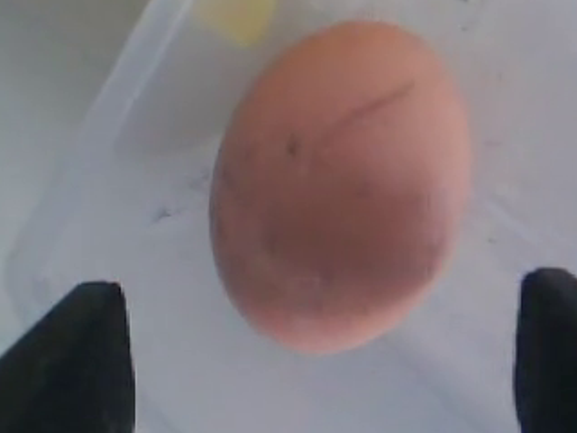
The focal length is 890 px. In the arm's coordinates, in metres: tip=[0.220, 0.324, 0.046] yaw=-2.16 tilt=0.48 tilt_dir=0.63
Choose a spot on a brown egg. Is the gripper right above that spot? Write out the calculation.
Brown egg: pixel (341, 183)
Going straight down, the gripper lands at: (381, 283)
Error right in the picture ≈ -0.007 m
Error up in the picture ≈ 0.016 m
Picture right, in the arm's axes = (cos(yaw), sin(yaw)) = (cos(-2.16), sin(-2.16)) = (-0.556, -0.831)
Picture up, in the arm's axes = (-sin(yaw), cos(yaw)) = (0.831, -0.556)
Move = error right × picture right + error up × picture up = -0.007 × (-0.556, -0.831) + 0.016 × (0.831, -0.556) = (0.017, -0.003) m
Goal = tip + move = (0.220, 0.324) + (0.017, -0.003) = (0.237, 0.321) m
Length of the move = √(0.017² + (-0.003)²) = 0.017 m
Lined up (within 0.02 m)? 0.017 < 0.02, so yes
